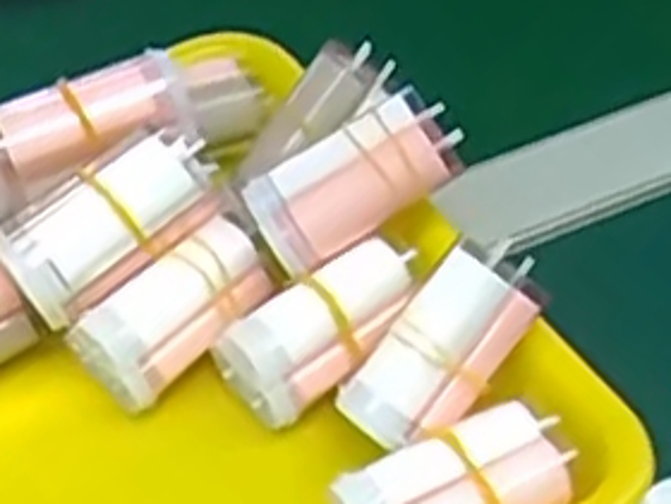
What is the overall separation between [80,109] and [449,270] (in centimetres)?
13.2

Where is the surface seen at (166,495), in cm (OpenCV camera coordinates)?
(-5.4, 7.8, 44.5)

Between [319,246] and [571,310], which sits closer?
[319,246]

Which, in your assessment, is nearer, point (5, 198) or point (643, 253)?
point (5, 198)

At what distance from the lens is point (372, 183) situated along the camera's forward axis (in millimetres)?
431

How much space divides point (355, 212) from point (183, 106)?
0.067 meters

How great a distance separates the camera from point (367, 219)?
436 millimetres

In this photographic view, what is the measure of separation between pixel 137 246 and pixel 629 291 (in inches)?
14.75

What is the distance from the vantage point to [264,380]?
0.419 metres

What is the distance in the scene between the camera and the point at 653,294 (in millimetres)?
721

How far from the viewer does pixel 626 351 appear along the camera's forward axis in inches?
29.86

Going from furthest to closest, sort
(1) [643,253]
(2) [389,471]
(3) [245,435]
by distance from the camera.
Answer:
1. (1) [643,253]
2. (3) [245,435]
3. (2) [389,471]

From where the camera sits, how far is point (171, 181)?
0.428 m

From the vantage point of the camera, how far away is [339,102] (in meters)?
0.460

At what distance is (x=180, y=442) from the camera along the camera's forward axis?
445 millimetres

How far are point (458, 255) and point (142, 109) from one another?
11.6 cm

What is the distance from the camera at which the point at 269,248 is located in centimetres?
43.9

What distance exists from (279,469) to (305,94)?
0.127 m

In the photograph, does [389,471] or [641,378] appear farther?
[641,378]

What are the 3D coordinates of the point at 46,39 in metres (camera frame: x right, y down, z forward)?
(-0.300, -0.220, 1.421)

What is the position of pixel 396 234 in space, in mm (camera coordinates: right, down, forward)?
(19, -6, 441)

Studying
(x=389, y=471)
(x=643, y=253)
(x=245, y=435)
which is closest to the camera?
(x=389, y=471)

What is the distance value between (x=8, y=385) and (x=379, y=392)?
0.133 metres
